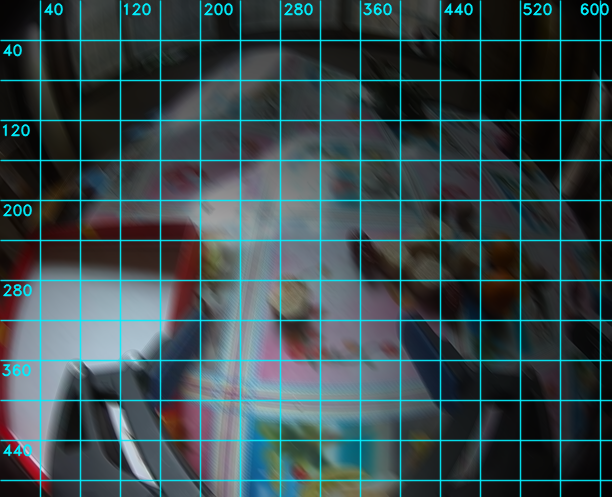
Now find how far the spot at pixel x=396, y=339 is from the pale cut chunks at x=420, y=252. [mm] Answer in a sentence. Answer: The spot at pixel x=396, y=339 lies at a distance from the pale cut chunks at x=420, y=252 of about 66 millimetres.
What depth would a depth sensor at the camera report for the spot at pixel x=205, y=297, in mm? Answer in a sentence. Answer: In this image, the depth of the spot at pixel x=205, y=297 is roughly 154 millimetres.
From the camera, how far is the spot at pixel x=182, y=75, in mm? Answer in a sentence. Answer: The z-distance from the camera to the spot at pixel x=182, y=75 is 875 millimetres.
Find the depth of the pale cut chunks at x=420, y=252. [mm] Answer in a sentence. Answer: The camera is separated from the pale cut chunks at x=420, y=252 by 158 millimetres.
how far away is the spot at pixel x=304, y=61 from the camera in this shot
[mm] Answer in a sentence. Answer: The spot at pixel x=304, y=61 lies at roughly 381 millimetres from the camera.
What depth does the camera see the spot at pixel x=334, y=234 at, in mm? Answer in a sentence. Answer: From where the picture was taken, the spot at pixel x=334, y=234 is about 188 millimetres away.
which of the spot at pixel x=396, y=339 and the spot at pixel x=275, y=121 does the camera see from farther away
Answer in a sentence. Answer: Of the spot at pixel x=396, y=339 and the spot at pixel x=275, y=121, the more remote from the camera is the spot at pixel x=275, y=121.
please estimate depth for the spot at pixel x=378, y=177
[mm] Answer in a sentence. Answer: The distance between the lens and the spot at pixel x=378, y=177 is 234 millimetres.
